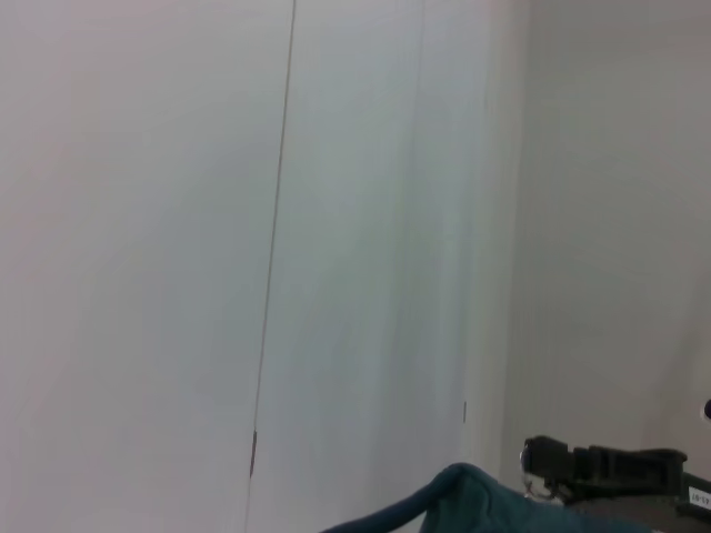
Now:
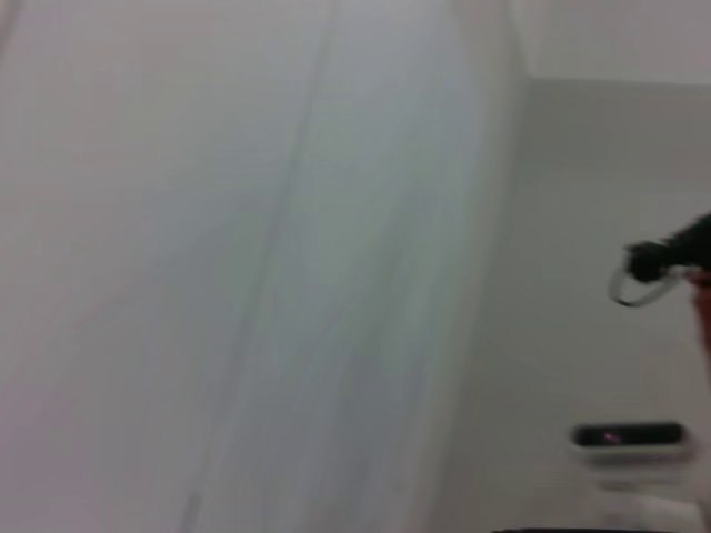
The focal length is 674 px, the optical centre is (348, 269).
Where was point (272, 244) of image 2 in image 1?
[277, 162]
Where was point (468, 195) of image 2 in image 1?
[481, 100]
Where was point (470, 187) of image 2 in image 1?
[483, 90]
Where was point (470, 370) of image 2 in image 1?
[508, 285]
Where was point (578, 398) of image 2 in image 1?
[624, 296]
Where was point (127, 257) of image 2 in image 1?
[118, 183]
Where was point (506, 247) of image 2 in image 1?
[529, 153]
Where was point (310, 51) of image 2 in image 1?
out of view
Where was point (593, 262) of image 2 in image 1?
[623, 154]
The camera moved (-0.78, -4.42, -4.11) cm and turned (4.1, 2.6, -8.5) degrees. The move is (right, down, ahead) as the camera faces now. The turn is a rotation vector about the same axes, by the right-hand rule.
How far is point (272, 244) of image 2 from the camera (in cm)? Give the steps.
Same point in image 1: (277, 162)
Lens distortion: small
With the camera's turn undone = (277, 162) rotated by (-4.1, -2.6, 8.5) degrees = (260, 199)
Parallax in y = 199 - 244 = -45 px
Pixels from centre = 199 - 269 = -70 px
Depth = (focal length * move down - pixels from centre * move ahead) / parallax = (674 * (-4.42) - (-70) * (-4.11)) / (-45) = (-2979.08 - 287.7) / (-45) = -3266.78 / (-45) = 72.6 cm
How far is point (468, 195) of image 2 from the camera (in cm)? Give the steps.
Same point in image 1: (481, 100)
Lens distortion: small
With the camera's turn undone = (481, 100) rotated by (-4.1, -2.6, 8.5) degrees = (467, 170)
Parallax in y = 170 - 195 = -25 px
Pixels from centre = 170 - 269 = -99 px
Depth = (focal length * move down - pixels from centre * move ahead) / parallax = (674 * (-4.42) - (-99) * (-4.11)) / (-25) = (-2979.08 - 406.89) / (-25) = -3385.97 / (-25) = 135.4 cm
